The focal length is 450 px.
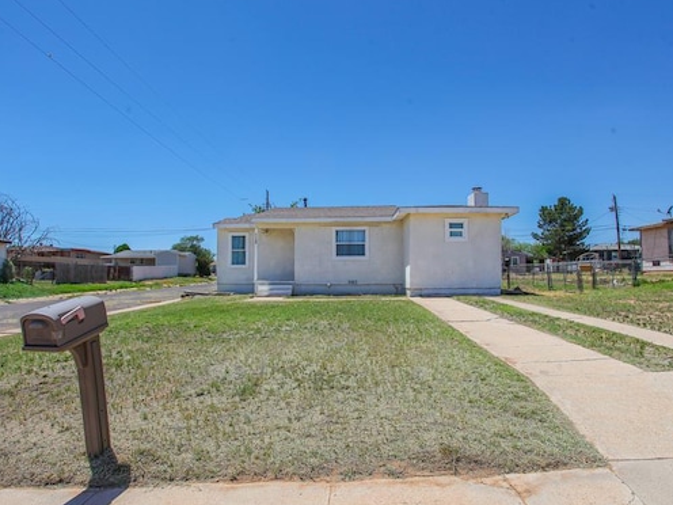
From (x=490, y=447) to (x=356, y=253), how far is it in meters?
13.7

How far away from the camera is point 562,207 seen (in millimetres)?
51876

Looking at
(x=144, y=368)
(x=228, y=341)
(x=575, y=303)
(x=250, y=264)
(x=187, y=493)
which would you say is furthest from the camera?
(x=250, y=264)

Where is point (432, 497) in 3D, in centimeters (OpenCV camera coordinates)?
(56, 144, 258)

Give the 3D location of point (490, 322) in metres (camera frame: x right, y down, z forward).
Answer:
(3.08, 1.40, 8.80)

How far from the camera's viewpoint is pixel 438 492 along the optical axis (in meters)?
2.63

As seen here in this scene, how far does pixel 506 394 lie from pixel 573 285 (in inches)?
762

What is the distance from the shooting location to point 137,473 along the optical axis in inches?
118

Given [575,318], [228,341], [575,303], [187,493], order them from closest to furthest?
1. [187,493]
2. [228,341]
3. [575,318]
4. [575,303]

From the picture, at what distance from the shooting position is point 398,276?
16576 millimetres

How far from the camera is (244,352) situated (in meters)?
6.35

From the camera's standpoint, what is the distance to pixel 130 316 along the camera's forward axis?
1155 cm

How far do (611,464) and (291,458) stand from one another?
215 centimetres

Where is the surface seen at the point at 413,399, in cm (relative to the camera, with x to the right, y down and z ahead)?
(71, 136, 406)

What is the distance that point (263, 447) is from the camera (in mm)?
3237

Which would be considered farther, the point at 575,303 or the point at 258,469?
the point at 575,303

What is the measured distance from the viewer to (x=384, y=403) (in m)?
3.98

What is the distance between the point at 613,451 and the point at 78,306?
151 inches

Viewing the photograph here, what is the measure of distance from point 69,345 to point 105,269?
36.4 m

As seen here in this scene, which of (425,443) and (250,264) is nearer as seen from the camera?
(425,443)

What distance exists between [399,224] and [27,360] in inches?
496

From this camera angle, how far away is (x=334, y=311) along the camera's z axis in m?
10.8

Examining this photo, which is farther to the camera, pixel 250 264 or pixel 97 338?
pixel 250 264
